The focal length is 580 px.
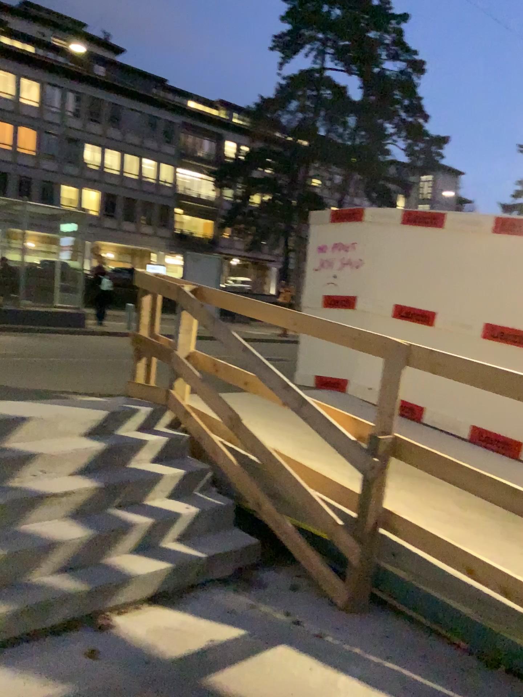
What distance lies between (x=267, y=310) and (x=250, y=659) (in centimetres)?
204

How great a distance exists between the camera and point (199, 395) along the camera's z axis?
4.29 meters

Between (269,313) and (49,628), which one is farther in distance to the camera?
(269,313)

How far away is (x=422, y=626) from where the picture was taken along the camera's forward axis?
10.0ft

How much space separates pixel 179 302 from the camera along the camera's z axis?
14.3 ft

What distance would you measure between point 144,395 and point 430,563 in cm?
256

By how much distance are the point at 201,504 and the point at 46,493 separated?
1003mm

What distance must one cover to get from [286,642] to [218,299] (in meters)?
2.31

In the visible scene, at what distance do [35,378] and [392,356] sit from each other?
268 centimetres

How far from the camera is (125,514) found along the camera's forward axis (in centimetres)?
350

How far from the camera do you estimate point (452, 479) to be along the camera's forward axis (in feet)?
9.86

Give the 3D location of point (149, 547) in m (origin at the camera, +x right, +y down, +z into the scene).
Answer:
(-0.65, 1.21, 3.39)

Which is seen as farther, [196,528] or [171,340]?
[171,340]

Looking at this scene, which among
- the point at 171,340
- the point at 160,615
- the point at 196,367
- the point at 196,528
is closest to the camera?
the point at 160,615

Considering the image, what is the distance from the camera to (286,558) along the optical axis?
12.2 feet

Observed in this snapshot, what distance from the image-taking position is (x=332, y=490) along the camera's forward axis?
3.58 meters

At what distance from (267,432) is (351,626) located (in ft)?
4.17

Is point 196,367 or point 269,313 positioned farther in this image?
point 196,367

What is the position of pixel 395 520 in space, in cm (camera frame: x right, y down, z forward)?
(76, 102, 327)

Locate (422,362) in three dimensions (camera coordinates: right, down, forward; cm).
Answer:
(86, 11, 308)

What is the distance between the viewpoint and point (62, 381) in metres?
4.41

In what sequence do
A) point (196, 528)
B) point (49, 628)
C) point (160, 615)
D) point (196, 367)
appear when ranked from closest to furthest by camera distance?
1. point (49, 628)
2. point (160, 615)
3. point (196, 528)
4. point (196, 367)

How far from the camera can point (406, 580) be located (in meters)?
3.13
